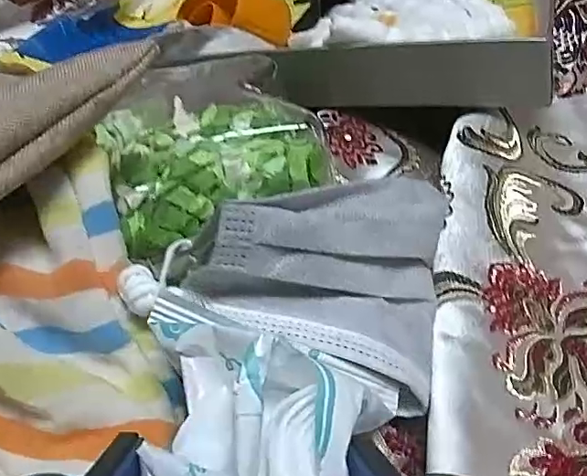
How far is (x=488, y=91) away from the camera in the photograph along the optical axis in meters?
0.323

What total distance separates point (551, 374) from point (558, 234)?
0.081 meters

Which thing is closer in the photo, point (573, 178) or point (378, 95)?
point (573, 178)

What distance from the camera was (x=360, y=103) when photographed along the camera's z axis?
35.0cm

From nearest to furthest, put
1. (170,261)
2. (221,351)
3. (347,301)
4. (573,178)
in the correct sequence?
1. (221,351)
2. (347,301)
3. (170,261)
4. (573,178)

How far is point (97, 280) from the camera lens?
0.215m

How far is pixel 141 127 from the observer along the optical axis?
0.232 m

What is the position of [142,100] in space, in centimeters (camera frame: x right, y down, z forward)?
(-5.3, -4.9, 23.4)

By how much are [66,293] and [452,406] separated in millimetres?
128

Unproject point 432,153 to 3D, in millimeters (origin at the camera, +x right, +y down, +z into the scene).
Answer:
(71, -43, 341)

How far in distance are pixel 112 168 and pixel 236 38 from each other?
18.3cm

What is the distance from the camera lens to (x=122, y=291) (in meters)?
0.218

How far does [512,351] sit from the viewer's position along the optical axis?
22.2cm

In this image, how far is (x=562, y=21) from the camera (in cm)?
42.0

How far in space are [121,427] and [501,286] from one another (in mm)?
145

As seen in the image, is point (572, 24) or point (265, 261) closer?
point (265, 261)

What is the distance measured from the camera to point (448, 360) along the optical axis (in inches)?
8.58

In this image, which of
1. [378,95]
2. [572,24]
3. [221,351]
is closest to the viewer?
[221,351]

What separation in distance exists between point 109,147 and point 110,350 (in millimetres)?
70

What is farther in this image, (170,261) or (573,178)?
(573,178)

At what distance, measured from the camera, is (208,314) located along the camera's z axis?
17.3cm

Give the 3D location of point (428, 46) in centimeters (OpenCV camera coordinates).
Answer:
(6.6, -9.3, 31.5)

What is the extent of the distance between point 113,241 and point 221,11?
238 millimetres
